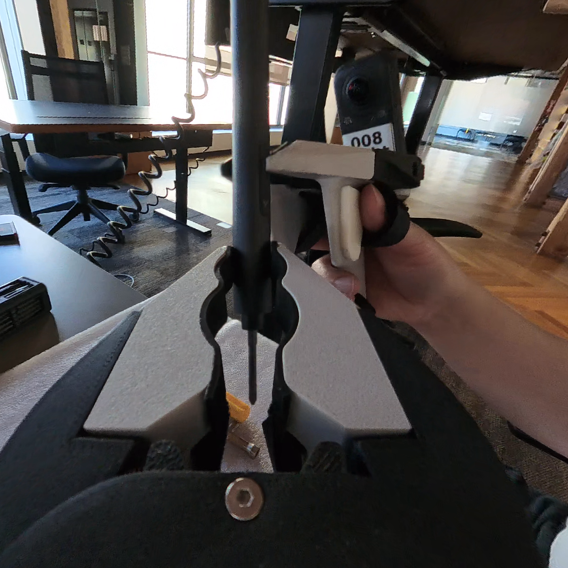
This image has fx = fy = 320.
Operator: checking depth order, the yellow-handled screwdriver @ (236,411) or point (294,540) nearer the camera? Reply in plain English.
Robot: In the comparison between the yellow-handled screwdriver @ (236,411) and point (294,540), the closer to the camera is point (294,540).
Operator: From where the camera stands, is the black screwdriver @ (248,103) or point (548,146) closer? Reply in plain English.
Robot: Between the black screwdriver @ (248,103) and point (548,146), the one closer to the camera is the black screwdriver @ (248,103).
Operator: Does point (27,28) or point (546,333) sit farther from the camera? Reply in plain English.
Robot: Between point (546,333) and point (27,28), the one that lies farther from the camera is point (27,28).
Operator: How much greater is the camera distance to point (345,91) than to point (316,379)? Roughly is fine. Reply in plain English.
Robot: The extra depth of point (345,91) over point (316,379) is 17 cm.
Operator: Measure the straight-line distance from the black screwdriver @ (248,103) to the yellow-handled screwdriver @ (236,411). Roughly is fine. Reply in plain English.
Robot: The black screwdriver @ (248,103) and the yellow-handled screwdriver @ (236,411) are 24 cm apart.
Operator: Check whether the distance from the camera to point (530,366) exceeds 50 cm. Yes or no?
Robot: no
